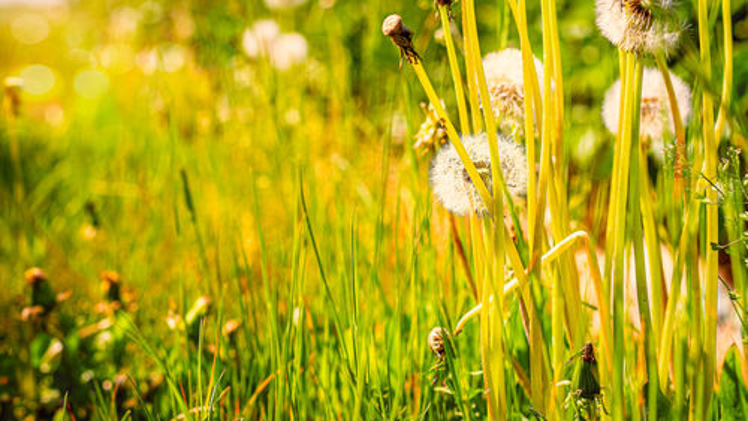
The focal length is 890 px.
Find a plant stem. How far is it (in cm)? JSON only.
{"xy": [454, 135], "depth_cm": 37.1}
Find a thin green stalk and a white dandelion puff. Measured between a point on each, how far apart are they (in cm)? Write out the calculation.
Thin green stalk: at (678, 280), depth ≈ 40.7 cm
White dandelion puff: at (460, 180), depth ≈ 41.2 cm
Offset across the image ≈ 10.9 cm
Depth offset = 41.2 - 40.7 = 0.5 cm
Distance = √(offset across the image² + depth offset²) = √(10.9² + 0.5²) = 10.9 cm
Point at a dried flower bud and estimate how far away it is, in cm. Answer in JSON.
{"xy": [400, 38], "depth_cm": 36.4}
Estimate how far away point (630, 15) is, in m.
0.370
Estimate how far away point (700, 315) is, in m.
0.401
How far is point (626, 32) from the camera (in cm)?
37.3
